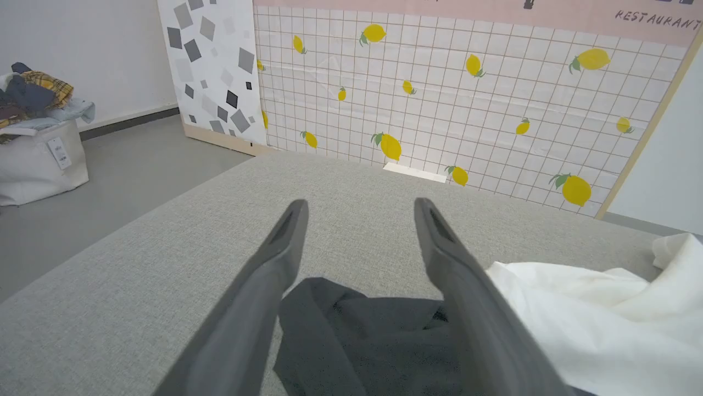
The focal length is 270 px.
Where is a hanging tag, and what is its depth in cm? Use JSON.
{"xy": [57, 153], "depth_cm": 88.5}
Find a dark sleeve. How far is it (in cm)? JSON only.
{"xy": [356, 341], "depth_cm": 20.5}
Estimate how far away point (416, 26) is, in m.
0.752
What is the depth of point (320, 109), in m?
0.997
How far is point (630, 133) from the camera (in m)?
0.655
